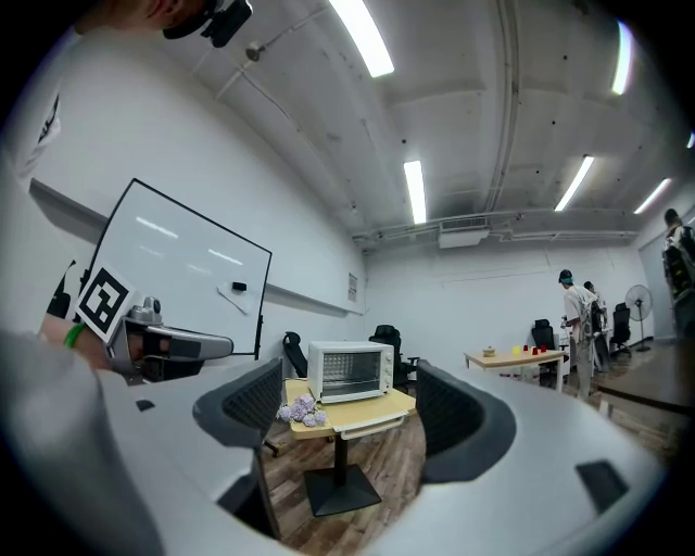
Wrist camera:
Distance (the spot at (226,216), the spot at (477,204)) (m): 3.9
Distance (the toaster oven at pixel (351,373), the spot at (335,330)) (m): 1.8
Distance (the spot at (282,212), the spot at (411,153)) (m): 1.9
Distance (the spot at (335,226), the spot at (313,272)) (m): 1.1
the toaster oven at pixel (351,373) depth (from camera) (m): 1.0
